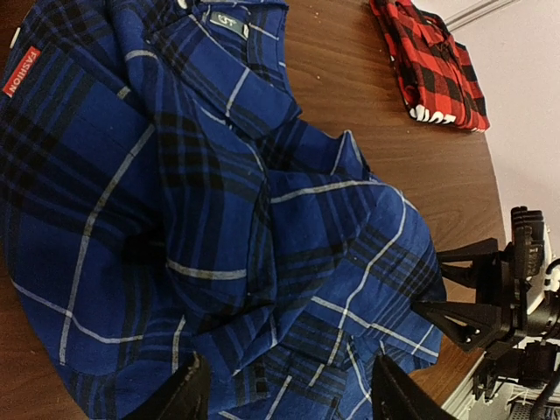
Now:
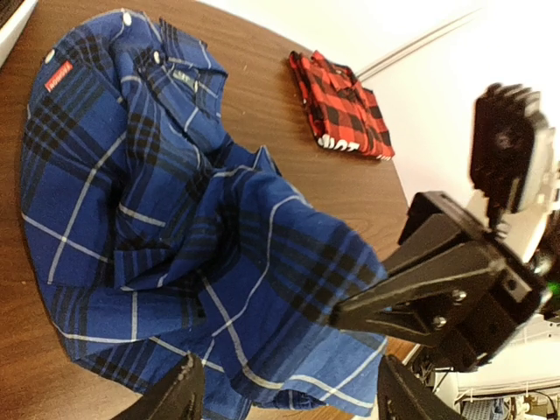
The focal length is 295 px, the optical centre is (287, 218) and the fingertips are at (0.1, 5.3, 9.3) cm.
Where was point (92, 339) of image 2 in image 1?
out of view
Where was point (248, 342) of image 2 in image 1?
out of view
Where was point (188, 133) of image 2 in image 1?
[232, 117]
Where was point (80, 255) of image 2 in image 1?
[92, 343]
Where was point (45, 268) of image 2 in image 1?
[54, 347]
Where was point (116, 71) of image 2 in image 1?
[118, 42]
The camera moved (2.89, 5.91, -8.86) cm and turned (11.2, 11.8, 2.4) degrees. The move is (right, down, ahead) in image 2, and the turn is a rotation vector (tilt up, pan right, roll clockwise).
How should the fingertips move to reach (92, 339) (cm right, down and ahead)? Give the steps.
In image 1: out of view, so can't triangulate
Depth by eye ≈ 16.6 cm
Right of the camera ≈ -13.9 cm
Down from the camera ≈ 8.5 cm
Offset = (right, down, depth) - fingertips = (-13.9, 8.5, 16.6) - (0.1, 5.3, 9.3) = (-14.0, 3.2, 7.3) cm
Would closing now pinch that exact spot? no
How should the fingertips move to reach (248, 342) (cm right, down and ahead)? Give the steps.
In image 1: out of view, so can't triangulate
Depth by eye ≈ 14.1 cm
Right of the camera ≈ -2.0 cm
Down from the camera ≈ 6.3 cm
Offset = (right, down, depth) - fingertips = (-2.0, 6.3, 14.1) - (0.1, 5.3, 9.3) = (-2.1, 1.0, 4.8) cm
Would closing now pinch that exact spot? no
